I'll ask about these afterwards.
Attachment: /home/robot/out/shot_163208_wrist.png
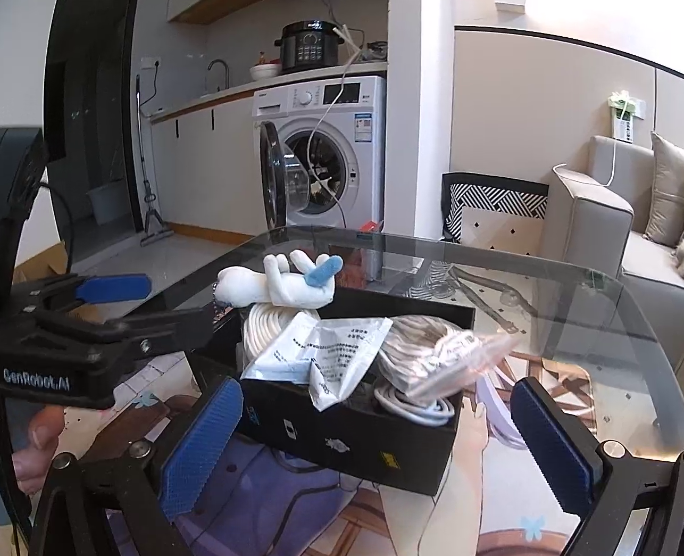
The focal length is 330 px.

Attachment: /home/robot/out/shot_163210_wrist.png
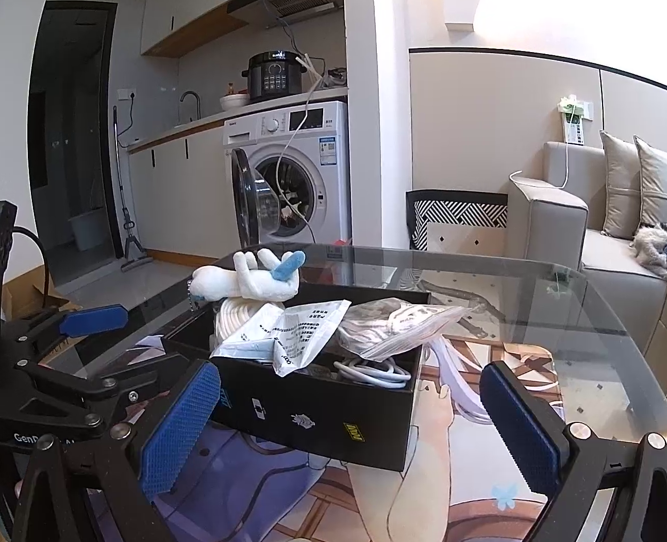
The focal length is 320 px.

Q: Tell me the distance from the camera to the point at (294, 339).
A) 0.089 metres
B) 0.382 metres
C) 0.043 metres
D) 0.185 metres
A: D
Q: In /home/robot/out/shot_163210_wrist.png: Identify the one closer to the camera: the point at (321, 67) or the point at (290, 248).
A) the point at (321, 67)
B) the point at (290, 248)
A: B
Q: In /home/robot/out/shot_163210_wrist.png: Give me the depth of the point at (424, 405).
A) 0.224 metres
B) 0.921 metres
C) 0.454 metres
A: A
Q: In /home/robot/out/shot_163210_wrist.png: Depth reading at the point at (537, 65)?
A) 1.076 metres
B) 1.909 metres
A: A
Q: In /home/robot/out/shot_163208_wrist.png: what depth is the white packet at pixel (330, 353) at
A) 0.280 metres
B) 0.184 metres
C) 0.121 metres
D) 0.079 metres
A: B
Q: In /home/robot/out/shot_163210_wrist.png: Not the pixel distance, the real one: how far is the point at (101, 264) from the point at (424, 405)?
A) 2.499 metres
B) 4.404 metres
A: A
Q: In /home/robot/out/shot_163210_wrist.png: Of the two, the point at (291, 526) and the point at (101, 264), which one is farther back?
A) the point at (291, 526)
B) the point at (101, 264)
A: B
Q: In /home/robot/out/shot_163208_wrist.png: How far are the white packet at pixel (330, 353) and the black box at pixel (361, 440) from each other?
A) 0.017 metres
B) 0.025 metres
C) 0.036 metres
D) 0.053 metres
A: D
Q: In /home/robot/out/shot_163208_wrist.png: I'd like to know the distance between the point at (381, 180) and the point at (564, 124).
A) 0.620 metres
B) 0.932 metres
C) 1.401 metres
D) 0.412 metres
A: B
